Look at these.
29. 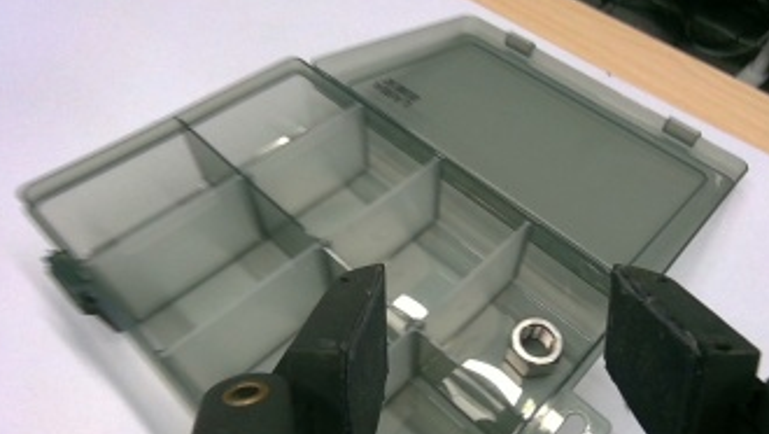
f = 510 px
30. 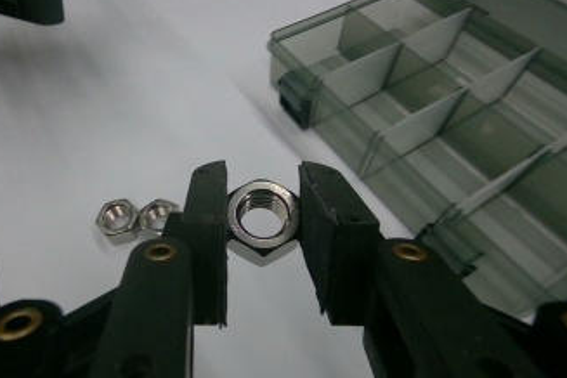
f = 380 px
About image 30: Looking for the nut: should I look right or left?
left

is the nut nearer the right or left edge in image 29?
right

